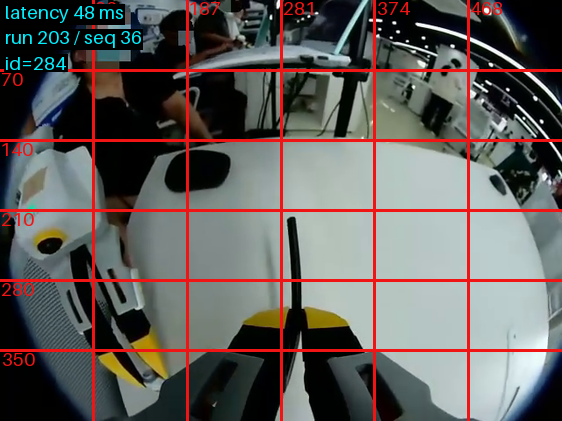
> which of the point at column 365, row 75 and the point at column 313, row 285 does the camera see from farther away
The point at column 365, row 75
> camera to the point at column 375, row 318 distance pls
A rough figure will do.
14 cm
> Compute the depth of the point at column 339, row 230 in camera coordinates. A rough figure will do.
20 cm
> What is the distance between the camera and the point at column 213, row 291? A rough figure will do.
15 cm
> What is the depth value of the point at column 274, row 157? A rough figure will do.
26 cm
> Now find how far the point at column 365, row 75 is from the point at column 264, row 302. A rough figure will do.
45 cm
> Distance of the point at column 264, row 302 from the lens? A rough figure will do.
15 cm
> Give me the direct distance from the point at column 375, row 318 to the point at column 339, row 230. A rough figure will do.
10 cm
